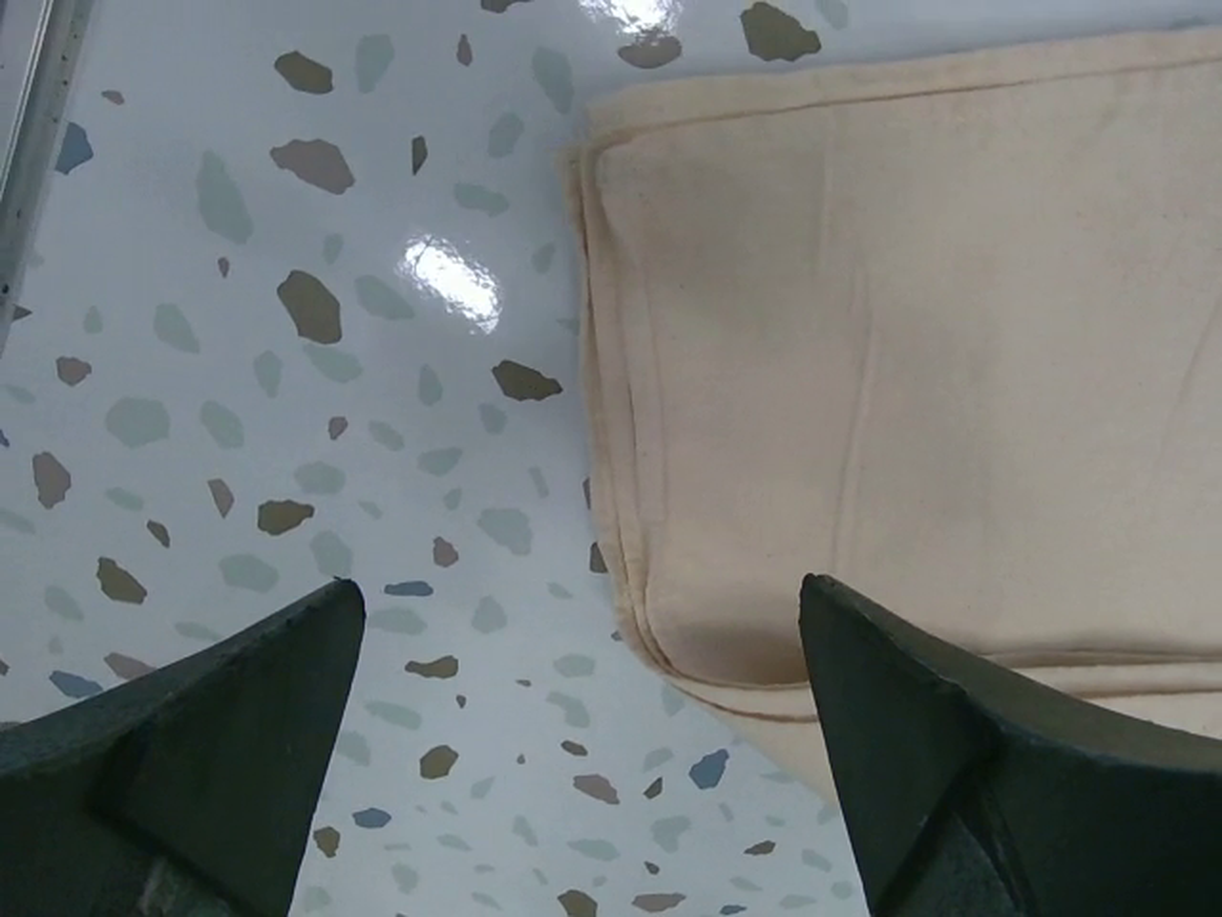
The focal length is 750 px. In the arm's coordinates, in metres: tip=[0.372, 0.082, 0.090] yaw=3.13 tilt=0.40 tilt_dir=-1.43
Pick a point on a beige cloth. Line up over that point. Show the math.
Beige cloth: pixel (902, 335)
Going straight down, the gripper lands at: (607, 439)
Offset right in the picture ~ 0.080 m
Offset up in the picture ~ 0.033 m
Picture right, in the arm's axes = (cos(yaw), sin(yaw)) = (cos(3.13), sin(3.13)) = (-1.000, 0.012)
Picture up, in the arm's axes = (-sin(yaw), cos(yaw)) = (-0.012, -1.000)
Move = offset right * picture right + offset up * picture up = 0.080 * (-1.000, 0.012) + 0.033 * (-0.012, -1.000) = (-0.080, -0.032) m
New position = tip + move = (0.372, 0.082) + (-0.080, -0.032) = (0.292, 0.050) m
Distance to move = sqrt((-0.080)**2 + (-0.032)**2) = 0.086 m
Already lined up (within 0.02 m)? 0.086 >= 0.02, so no
